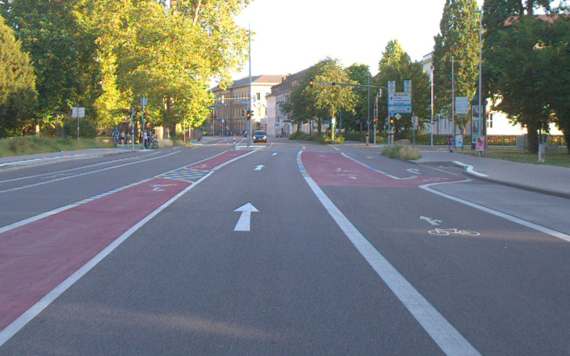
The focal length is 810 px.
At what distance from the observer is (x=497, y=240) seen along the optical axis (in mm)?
11454

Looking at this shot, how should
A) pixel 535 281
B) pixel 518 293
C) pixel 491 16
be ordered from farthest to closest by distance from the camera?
pixel 491 16 → pixel 535 281 → pixel 518 293

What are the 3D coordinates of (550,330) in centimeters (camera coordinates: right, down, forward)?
(203, 111, 626)

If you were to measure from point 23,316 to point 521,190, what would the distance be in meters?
17.5

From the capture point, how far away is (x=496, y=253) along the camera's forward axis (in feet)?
33.6

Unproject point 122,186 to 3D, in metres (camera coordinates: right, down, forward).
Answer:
(-4.52, 0.22, 22.49)

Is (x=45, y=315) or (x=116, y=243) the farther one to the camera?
(x=116, y=243)

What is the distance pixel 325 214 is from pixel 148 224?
11.5ft

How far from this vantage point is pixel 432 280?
839 centimetres

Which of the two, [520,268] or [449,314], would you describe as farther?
[520,268]

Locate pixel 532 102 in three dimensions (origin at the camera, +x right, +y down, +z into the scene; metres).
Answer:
(14.94, -4.34, 48.64)

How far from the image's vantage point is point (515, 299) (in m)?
7.43

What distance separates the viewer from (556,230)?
12662mm

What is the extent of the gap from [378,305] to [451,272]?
192cm

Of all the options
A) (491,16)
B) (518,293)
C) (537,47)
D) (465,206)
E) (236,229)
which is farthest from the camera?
(491,16)

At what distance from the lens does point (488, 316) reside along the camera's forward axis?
22.2 feet

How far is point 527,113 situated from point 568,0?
15.8m

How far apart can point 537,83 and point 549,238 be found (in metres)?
39.7

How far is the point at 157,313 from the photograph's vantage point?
22.0 feet

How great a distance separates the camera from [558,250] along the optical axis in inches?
412

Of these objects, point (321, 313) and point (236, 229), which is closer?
point (321, 313)

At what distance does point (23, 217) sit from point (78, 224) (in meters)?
2.24

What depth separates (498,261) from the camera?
966 cm
